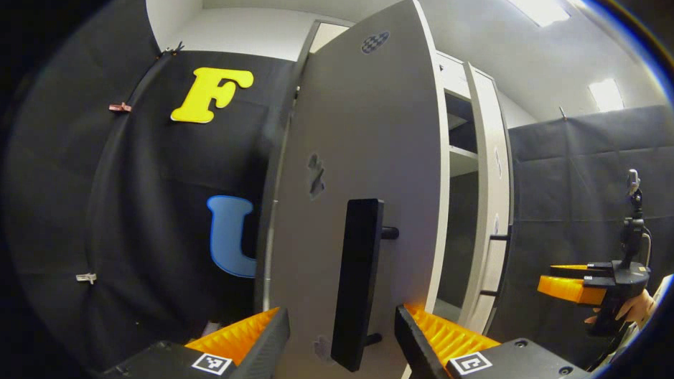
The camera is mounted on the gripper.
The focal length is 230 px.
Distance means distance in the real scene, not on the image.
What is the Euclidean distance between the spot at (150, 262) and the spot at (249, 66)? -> The vector from the spot at (150, 262) to the spot at (249, 66) has a length of 37.0 inches.
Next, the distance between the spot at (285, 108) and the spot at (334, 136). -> The real-world distance between the spot at (285, 108) and the spot at (334, 136) is approximately 6.5 inches.
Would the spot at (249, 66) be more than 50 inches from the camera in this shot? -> no
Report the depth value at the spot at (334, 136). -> Relative to the camera, the spot at (334, 136) sits at a depth of 9.6 inches.
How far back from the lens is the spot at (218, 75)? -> The distance from the camera to the spot at (218, 75) is 29.2 inches.
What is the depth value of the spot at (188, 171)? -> The distance between the camera and the spot at (188, 171) comes out to 25.7 inches.
